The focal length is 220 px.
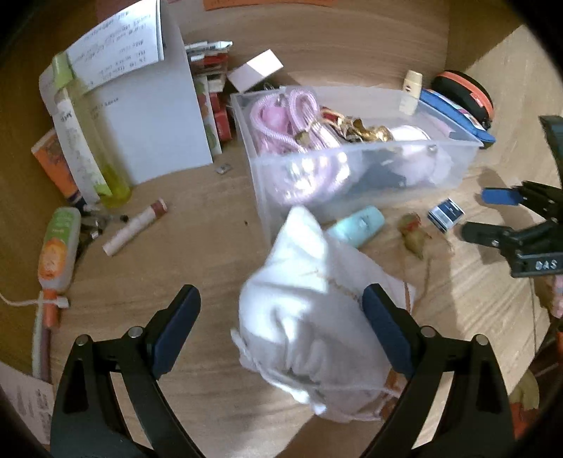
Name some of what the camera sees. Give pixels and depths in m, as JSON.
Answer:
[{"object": "white drawstring pouch", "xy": [309, 316], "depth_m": 0.093}]

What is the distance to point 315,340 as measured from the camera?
3.48 inches

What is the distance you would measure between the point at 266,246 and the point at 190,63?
0.209 metres

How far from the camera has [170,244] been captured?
0.586ft

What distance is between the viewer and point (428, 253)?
0.513 ft

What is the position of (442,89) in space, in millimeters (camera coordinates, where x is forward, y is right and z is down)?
(294, 347, -298)

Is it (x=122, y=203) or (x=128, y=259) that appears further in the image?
(x=122, y=203)

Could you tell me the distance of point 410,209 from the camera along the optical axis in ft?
0.623

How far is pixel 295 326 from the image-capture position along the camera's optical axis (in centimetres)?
9.0

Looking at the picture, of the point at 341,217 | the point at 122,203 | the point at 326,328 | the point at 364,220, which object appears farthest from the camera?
the point at 122,203

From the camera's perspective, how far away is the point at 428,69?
313mm

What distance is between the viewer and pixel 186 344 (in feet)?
0.401

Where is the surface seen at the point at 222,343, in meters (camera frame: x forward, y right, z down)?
(0.124, -0.039, 0.076)

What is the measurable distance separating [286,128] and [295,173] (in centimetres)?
6.5

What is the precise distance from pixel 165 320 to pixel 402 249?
174 millimetres

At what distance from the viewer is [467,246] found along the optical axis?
0.509 feet

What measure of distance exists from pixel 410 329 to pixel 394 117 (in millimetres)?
334

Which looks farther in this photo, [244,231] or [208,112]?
[208,112]
